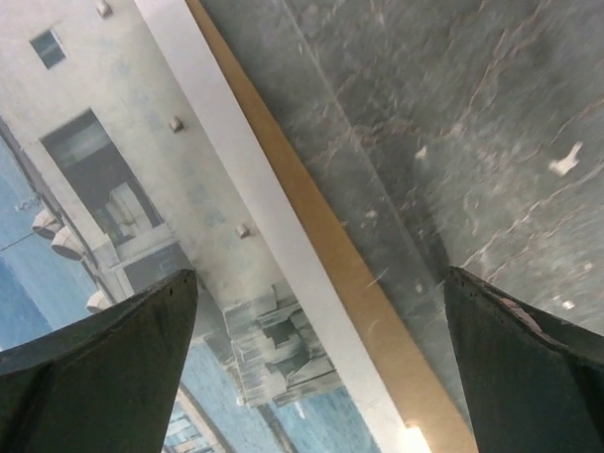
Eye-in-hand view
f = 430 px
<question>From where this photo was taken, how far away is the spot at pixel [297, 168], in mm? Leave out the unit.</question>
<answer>143</answer>
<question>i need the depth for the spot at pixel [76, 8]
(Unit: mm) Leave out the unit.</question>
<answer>137</answer>
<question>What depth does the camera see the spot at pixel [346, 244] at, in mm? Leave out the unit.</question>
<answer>149</answer>
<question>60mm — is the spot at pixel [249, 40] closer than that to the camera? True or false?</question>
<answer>False.</answer>
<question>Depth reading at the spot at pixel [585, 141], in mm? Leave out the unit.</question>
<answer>131</answer>
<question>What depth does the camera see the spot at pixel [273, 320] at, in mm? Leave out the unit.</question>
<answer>162</answer>
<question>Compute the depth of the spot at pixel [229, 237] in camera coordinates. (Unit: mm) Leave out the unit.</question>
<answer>154</answer>
